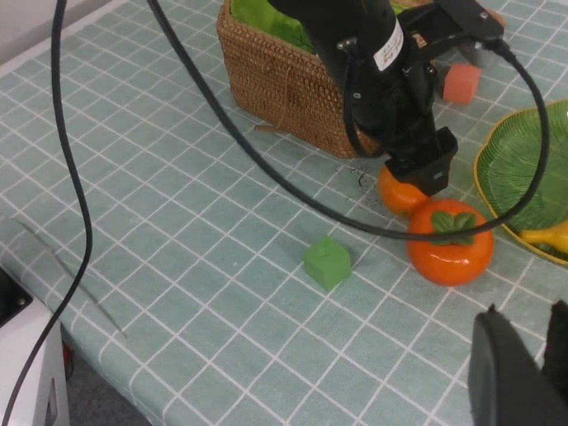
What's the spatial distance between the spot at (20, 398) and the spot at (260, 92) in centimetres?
Going straight from the spot at (20, 398) to the spot at (260, 92) covers 43.1 cm.
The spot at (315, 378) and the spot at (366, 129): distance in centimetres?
A string stretched from the spot at (315, 378) to the spot at (366, 129) would measure 23.3 cm.
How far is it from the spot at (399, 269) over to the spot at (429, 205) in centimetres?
The spot at (399, 269) and the spot at (429, 205) sit about 7.4 cm from each other.
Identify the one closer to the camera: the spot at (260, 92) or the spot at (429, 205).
Out of the spot at (260, 92) and the spot at (429, 205), closest to the camera is the spot at (429, 205).
